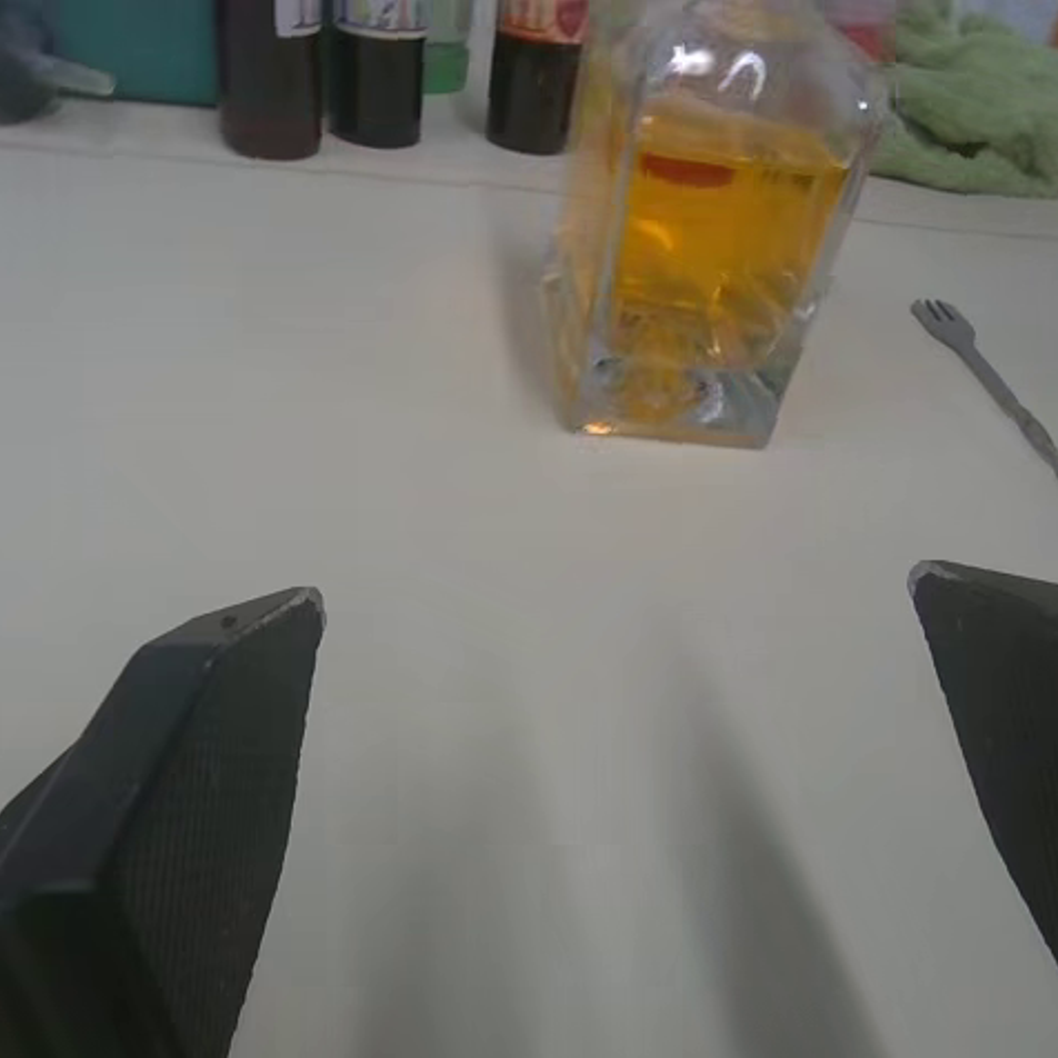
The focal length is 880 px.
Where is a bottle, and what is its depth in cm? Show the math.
Location: (270, 45)
Edges: (221, 75), (321, 75)
Size in pixels = 321 - 221 = 100 px
Physical size ~ 3.5 cm
Distance = focal length * physical size / size in pixels = 880 * 3.5 / 100 = 30.8 cm
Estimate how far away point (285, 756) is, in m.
0.09
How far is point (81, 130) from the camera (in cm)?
32.3
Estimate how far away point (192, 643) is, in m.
0.07
